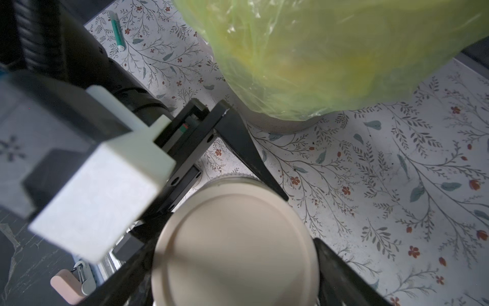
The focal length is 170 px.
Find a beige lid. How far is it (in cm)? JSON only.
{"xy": [235, 253], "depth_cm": 8.5}
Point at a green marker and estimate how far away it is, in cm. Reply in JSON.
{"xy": [116, 27], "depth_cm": 47.5}
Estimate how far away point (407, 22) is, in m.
0.09
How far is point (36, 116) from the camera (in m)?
0.04
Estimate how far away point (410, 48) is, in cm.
10.2
